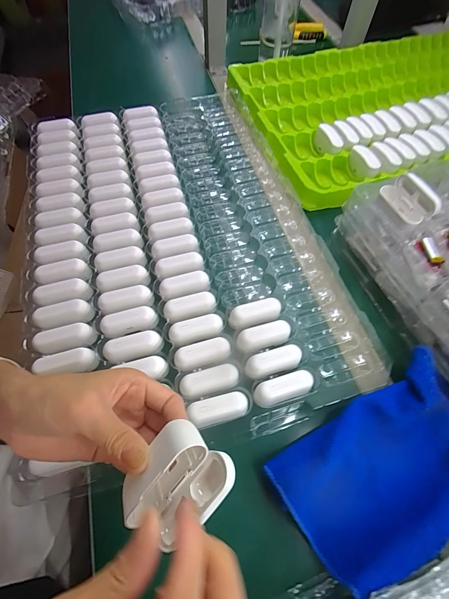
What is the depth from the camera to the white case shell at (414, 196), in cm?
33.5
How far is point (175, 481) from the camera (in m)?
0.15
